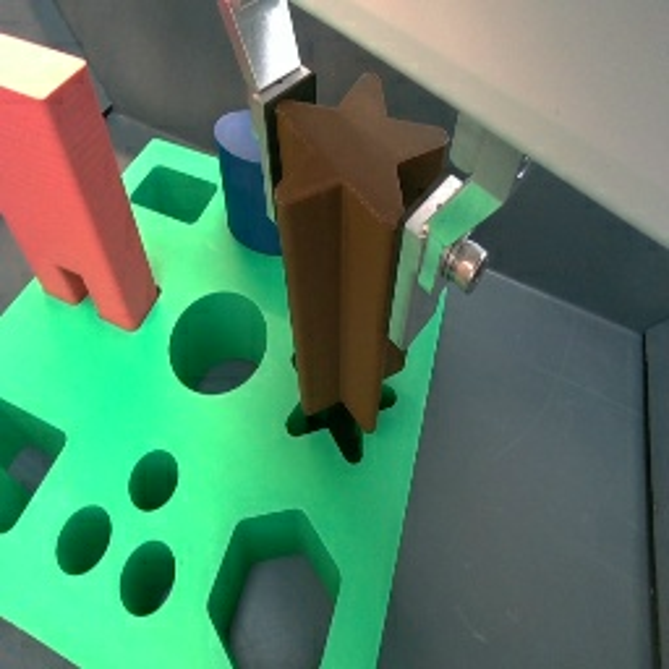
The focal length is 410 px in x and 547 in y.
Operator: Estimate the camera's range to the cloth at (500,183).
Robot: No cloth in view, so I can't say.
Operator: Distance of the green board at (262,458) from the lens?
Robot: Maybe 189 millimetres.
